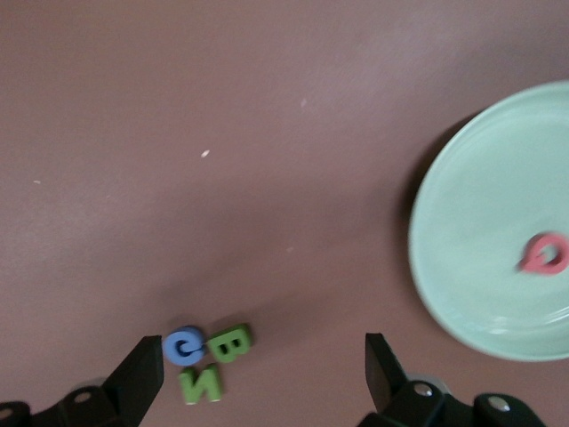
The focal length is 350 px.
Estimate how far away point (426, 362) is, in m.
0.285
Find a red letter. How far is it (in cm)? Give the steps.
Location: (543, 253)
Edge pixels: (543, 233), (543, 274)
Span in pixels = 274 - 233 = 41 px
Physical span ≈ 3.2 cm
Distance from the camera = focal length × physical span / span in pixels = 350 × 3.2 / 41 = 27.3 cm
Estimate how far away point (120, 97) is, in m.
0.251
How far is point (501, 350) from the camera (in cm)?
26.0
